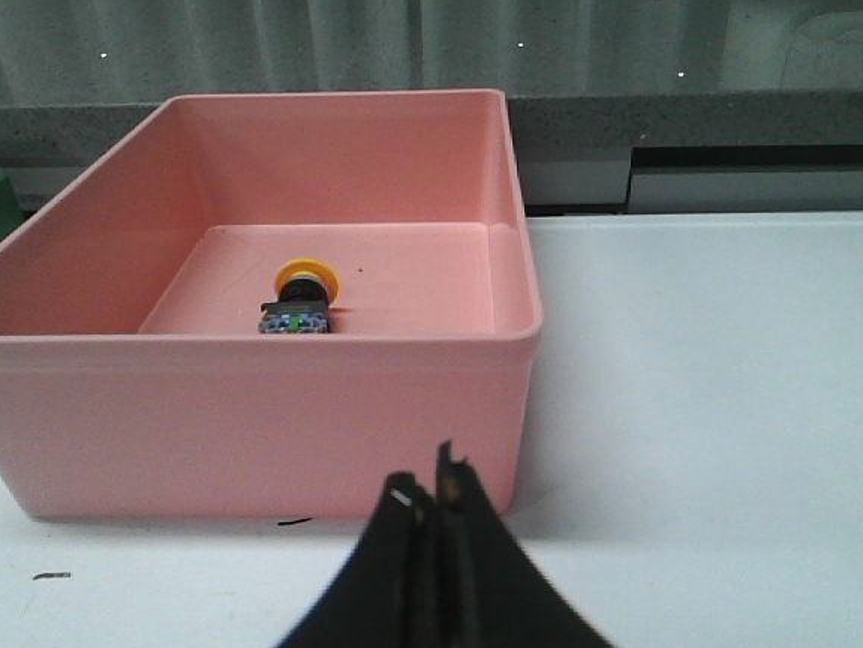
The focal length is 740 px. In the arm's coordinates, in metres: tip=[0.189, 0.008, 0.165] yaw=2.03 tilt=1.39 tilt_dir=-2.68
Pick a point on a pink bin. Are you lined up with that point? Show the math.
Pink bin: at (116, 380)
Spot straight below the gripper: below the picture
Offset right in the picture ≈ -0.120 m
Offset up in the picture ≈ 0.143 m
Picture right, in the arm's axes = (cos(yaw), sin(yaw)) = (cos(2.03), sin(2.03)) = (-0.443, 0.896)
Picture up, in the arm's axes = (-sin(yaw), cos(yaw)) = (-0.896, -0.443)
Move = offset right × picture right + offset up × picture up = -0.120 × (-0.443, 0.896) + 0.143 × (-0.896, -0.443) = (-0.075, -0.171) m
New position = tip + move = (0.189, 0.008) + (-0.075, -0.171) = (0.114, -0.163) m
Length of the move = √((-0.075)² + (-0.171)²) = 0.187 m
Lined up (within 0.02 m)? 0.187 ≥ 0.02, so no
